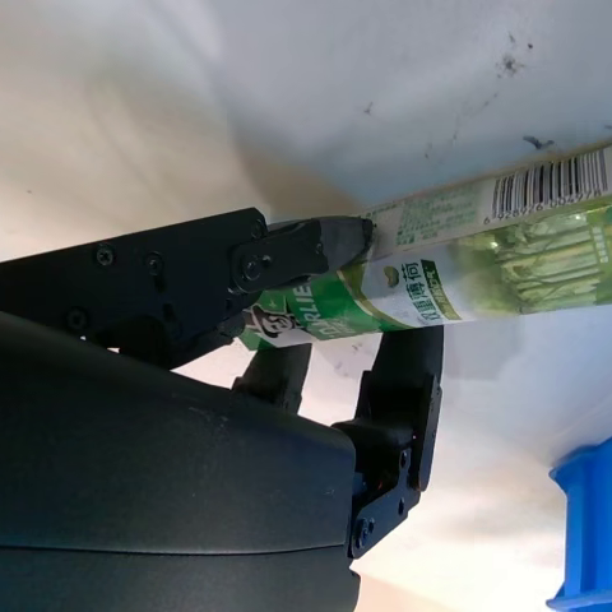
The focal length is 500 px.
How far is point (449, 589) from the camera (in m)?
0.588
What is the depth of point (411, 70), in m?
0.134
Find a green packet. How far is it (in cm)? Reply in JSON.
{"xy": [542, 236], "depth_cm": 12.0}
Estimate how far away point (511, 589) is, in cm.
51.3
